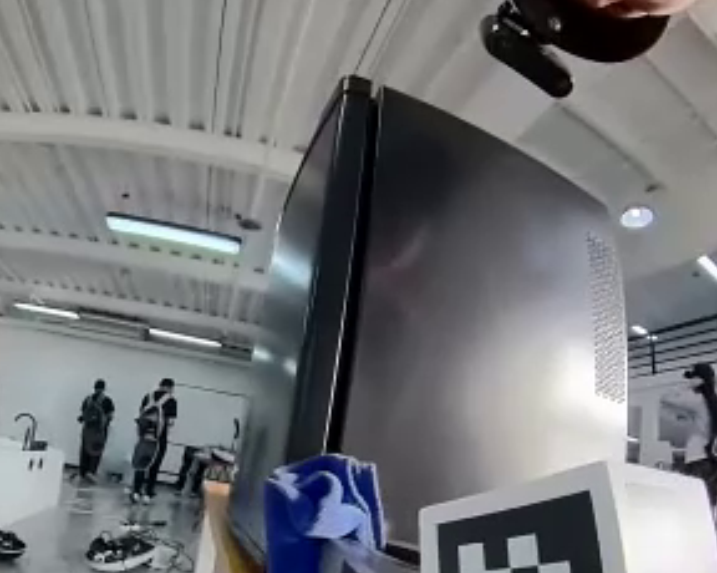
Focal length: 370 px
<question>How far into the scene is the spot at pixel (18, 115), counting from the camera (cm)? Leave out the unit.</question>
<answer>219.9</answer>
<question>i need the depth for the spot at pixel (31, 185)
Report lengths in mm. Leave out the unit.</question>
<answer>2925</answer>
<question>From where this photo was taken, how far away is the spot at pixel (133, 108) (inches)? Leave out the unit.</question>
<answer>94.4</answer>
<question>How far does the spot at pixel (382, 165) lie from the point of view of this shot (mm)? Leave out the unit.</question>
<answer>375</answer>
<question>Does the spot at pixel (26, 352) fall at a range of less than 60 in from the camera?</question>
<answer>nope</answer>
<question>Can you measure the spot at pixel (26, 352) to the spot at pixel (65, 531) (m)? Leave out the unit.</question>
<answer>2.963</answer>
